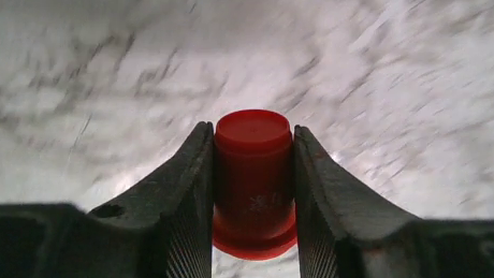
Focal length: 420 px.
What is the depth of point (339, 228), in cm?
6.4
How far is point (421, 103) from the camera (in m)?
0.261
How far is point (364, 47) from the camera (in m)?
0.246
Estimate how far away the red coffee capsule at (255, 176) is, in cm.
13.5
